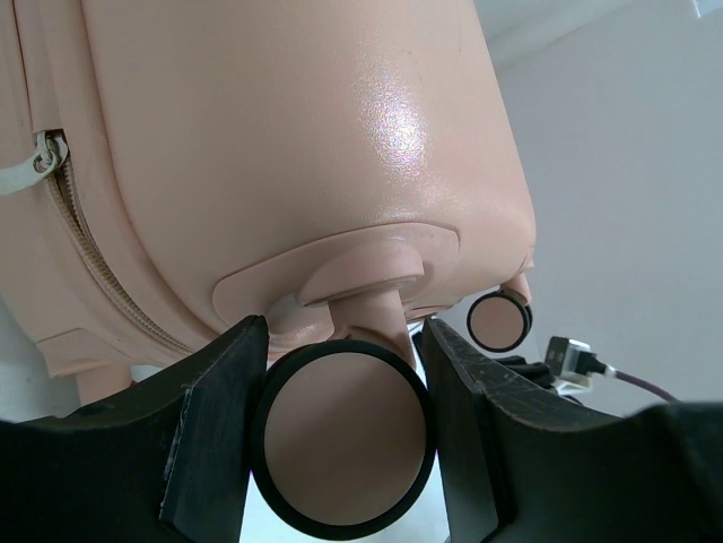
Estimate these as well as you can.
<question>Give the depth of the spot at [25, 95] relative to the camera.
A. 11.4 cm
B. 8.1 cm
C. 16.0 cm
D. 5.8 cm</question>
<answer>C</answer>
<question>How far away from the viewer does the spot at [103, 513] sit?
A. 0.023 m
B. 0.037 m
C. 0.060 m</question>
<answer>C</answer>
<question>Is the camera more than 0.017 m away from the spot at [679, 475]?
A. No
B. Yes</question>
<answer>B</answer>
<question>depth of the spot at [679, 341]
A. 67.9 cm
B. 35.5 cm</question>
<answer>A</answer>
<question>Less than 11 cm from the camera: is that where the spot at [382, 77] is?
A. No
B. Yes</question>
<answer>A</answer>
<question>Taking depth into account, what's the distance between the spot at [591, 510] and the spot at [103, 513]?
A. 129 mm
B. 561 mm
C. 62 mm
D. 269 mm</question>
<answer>C</answer>
